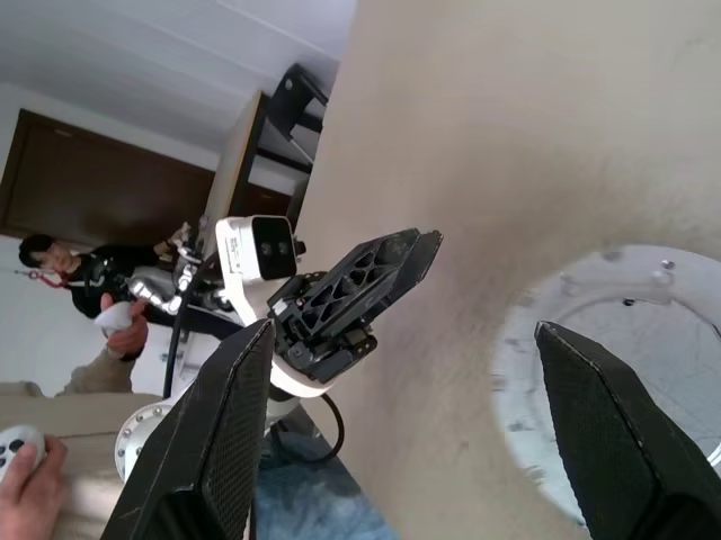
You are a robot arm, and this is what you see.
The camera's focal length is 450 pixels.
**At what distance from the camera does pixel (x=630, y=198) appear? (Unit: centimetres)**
I'd say 18.3 centimetres.

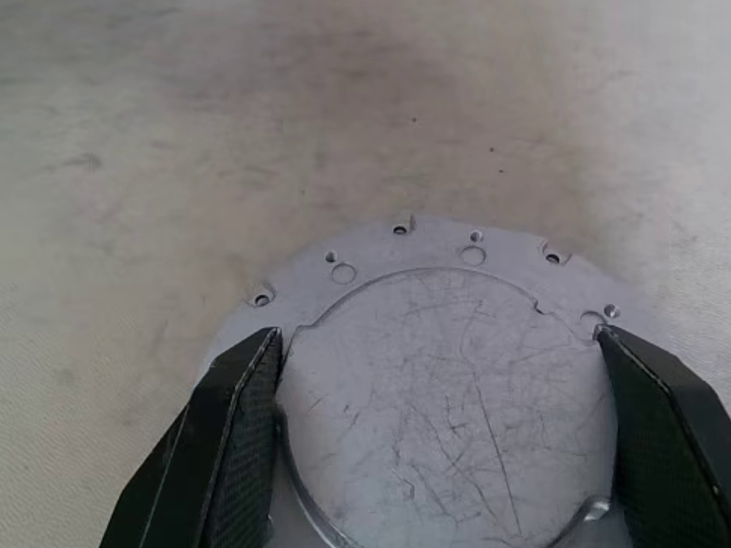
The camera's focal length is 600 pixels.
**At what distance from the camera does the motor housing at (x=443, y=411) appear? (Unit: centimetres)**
I'd say 9.5 centimetres.

